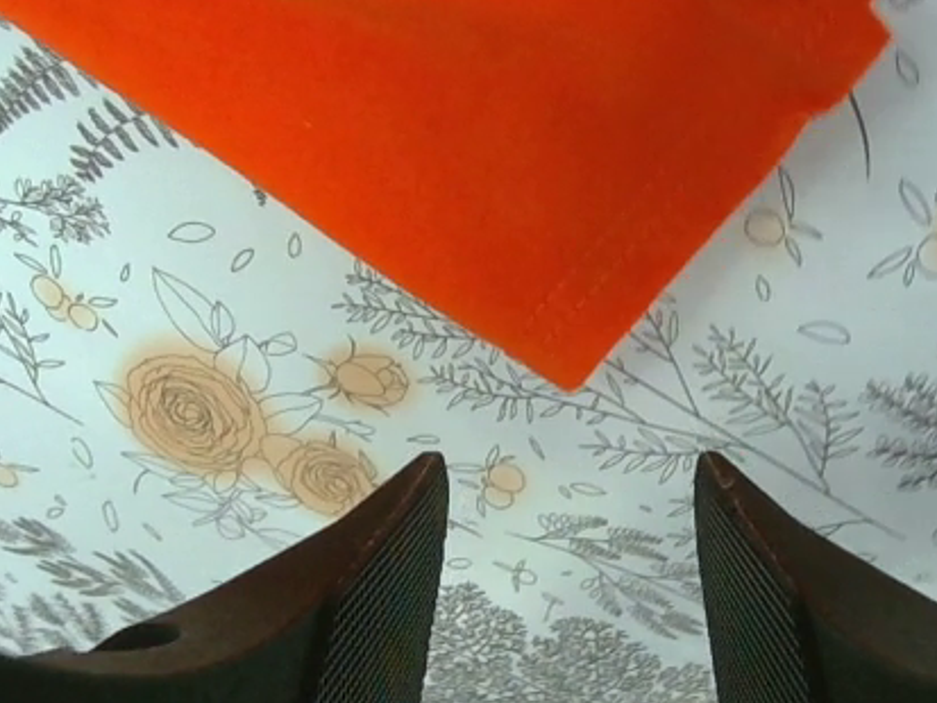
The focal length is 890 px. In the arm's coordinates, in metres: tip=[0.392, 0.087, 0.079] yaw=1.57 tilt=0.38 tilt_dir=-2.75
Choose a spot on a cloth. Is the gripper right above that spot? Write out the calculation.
Cloth: at (554, 23)
Going straight down, the gripper lands at: (610, 317)
Error right in the picture: about -0.012 m
Error up in the picture: about 0.061 m
Picture right, in the arm's axes = (cos(yaw), sin(yaw)) = (cos(1.57), sin(1.57)) = (0.001, 1.000)
Picture up, in the arm's axes = (-sin(yaw), cos(yaw)) = (-1.000, 0.001)
Move = error right * picture right + error up * picture up = -0.012 * (0.001, 1.000) + 0.061 * (-1.000, 0.001) = (-0.061, -0.012) m
New position = tip + move = (0.392, 0.087) + (-0.061, -0.012) = (0.331, 0.075) m
Length of the move = sqrt((-0.061)^2 + (-0.012)^2) = 0.062 m
Lined up (within 0.02 m)? 0.062 >= 0.02, so no
